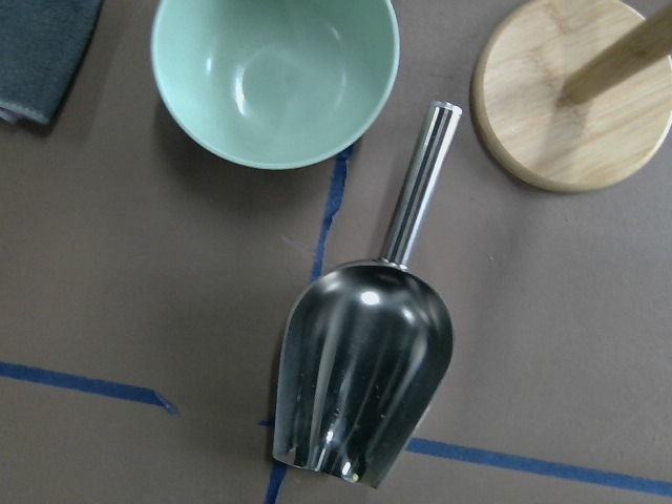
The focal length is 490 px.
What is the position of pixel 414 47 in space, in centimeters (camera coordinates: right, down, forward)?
(5.1, -13.4, 32.1)

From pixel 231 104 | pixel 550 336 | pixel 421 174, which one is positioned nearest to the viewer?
pixel 421 174

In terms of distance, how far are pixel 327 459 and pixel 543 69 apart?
0.28 m

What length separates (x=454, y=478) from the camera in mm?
321

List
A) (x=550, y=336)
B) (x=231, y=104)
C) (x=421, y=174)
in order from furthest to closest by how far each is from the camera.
(x=550, y=336) > (x=231, y=104) > (x=421, y=174)

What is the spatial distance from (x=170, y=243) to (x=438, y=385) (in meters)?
0.19

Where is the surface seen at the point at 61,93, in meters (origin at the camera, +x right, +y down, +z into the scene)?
(-0.174, -0.099, 0.306)

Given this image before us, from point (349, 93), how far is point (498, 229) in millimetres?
132

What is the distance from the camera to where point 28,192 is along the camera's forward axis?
0.32 m

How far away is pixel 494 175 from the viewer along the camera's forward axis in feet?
1.06

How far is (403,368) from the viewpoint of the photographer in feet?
0.93

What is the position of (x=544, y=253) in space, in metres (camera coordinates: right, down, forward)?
(0.139, 0.002, 0.326)

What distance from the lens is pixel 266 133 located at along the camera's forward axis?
30.5 centimetres

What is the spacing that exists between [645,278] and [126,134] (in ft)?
1.18

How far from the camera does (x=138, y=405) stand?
1.038 ft

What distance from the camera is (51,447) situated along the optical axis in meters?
0.31

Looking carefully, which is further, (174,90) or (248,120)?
(248,120)

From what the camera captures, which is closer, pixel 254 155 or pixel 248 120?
pixel 254 155

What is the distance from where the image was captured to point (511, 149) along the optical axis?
314 millimetres

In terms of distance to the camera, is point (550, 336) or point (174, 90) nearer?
point (174, 90)

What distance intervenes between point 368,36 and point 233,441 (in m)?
0.27

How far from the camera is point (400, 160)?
32.2 cm

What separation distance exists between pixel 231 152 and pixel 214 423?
0.576ft
